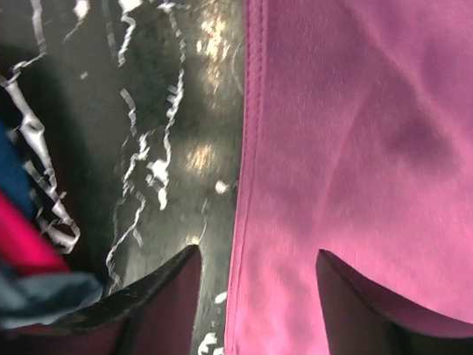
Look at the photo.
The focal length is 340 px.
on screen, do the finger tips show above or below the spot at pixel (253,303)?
Above.
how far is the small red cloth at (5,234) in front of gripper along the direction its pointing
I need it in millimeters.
26 mm.
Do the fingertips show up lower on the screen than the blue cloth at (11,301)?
No.
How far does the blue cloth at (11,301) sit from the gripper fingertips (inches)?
5 in.
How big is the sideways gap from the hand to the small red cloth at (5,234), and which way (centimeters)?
Left 13 cm.
